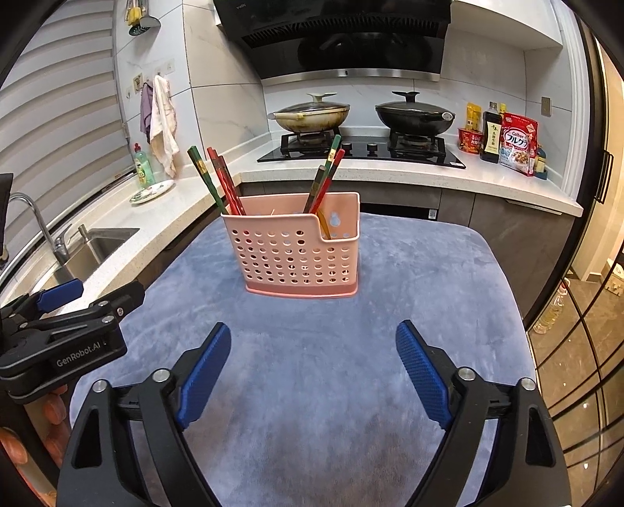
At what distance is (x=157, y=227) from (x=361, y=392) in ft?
1.864

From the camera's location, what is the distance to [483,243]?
0.439 m

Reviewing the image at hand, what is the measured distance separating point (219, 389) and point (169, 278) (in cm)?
28.3

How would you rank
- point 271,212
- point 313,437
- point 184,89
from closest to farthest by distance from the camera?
point 313,437 → point 271,212 → point 184,89

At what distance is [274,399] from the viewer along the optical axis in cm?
24.8

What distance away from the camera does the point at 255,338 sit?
0.318 metres

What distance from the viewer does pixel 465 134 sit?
0.799m

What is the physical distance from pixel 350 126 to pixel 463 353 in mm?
1158

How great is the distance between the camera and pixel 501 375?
0.721ft

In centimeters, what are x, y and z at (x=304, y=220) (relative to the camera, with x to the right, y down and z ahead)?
(-1.1, -4.9, 28.7)

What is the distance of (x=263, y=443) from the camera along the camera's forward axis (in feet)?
0.671

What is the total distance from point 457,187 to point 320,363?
2.072ft

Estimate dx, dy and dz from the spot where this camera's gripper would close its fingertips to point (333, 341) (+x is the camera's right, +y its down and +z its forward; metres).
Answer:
(0.025, 0.068, 0.177)

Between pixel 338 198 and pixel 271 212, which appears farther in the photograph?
pixel 271 212

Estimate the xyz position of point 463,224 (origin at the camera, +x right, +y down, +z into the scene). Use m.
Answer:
(0.494, -0.125, 0.685)

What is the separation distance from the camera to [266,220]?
0.957ft

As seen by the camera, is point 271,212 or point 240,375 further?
point 271,212

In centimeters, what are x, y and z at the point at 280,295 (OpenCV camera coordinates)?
(-5.2, 5.1, 37.6)

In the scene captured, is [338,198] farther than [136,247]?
No

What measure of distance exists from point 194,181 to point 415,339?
2.923ft

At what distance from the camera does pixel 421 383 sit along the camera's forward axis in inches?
3.23

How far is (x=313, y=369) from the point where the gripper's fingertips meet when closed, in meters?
0.176

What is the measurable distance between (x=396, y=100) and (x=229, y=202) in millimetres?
1068

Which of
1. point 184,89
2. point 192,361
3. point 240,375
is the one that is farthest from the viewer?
point 184,89

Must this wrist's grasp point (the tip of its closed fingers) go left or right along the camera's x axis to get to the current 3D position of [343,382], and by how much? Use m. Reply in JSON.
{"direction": "right", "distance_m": 0.034}

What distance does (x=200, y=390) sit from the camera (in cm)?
7.1

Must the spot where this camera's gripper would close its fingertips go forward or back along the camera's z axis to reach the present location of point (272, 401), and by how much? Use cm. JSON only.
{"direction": "forward", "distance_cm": 11.7}
